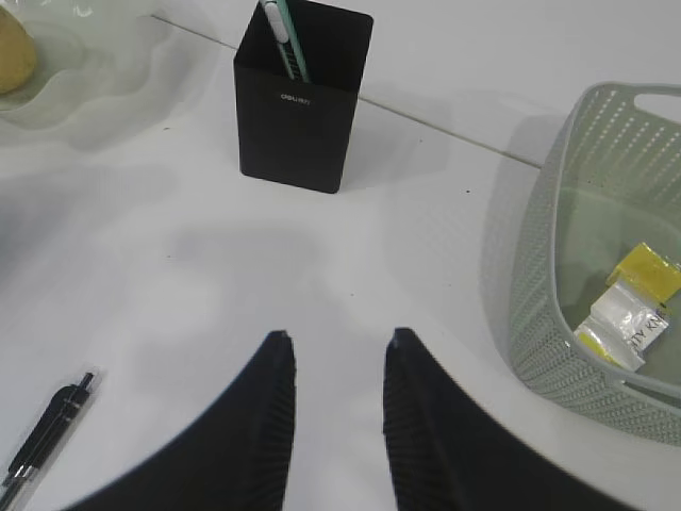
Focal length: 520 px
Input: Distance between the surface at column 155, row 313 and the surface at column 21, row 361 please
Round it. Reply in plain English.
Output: It comes to 3 in.
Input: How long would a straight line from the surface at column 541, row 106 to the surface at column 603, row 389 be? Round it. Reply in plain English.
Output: About 11 in, straight-line.
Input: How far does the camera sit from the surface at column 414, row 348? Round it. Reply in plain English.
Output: I'd estimate 4 in.
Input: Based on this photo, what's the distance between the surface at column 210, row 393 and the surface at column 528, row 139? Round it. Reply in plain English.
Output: Around 13 in, point to point.
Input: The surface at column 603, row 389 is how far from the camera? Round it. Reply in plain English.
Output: It's roughly 10 in from the lens.
